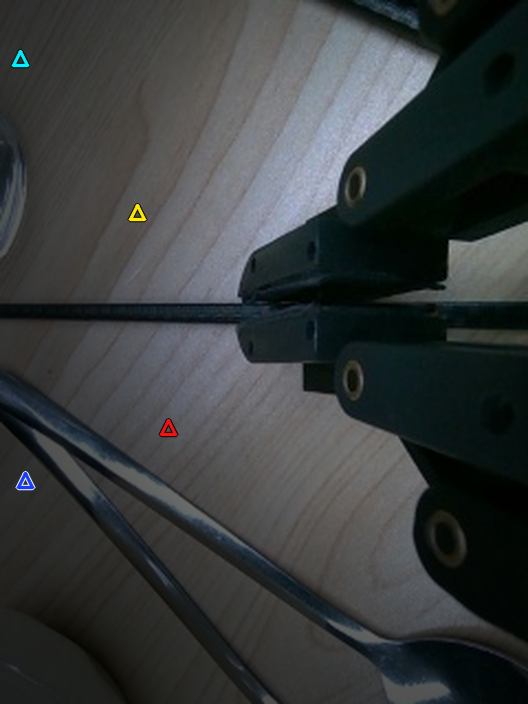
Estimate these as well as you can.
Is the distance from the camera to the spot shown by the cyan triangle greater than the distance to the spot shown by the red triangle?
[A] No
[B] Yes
[B]
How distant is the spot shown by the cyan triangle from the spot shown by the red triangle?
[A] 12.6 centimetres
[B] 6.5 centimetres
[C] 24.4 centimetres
[A]
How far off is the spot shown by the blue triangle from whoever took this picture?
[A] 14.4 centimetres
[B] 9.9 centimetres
[A]
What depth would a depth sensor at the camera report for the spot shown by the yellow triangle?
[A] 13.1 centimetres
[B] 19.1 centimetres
[A]
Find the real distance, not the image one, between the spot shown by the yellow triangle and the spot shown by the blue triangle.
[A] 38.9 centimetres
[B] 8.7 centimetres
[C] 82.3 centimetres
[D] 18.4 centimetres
[B]
